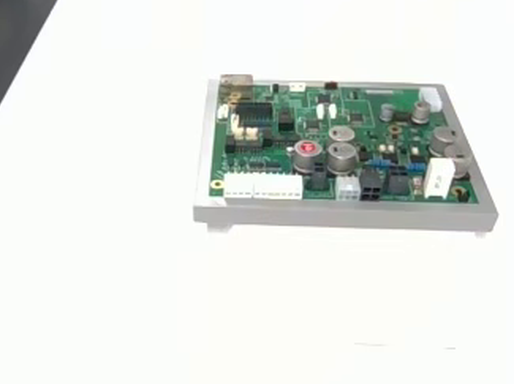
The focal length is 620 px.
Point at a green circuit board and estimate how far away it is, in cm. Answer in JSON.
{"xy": [250, 127], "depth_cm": 46.2}
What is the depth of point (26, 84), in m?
0.80
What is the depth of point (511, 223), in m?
0.62
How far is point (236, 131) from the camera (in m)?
0.46
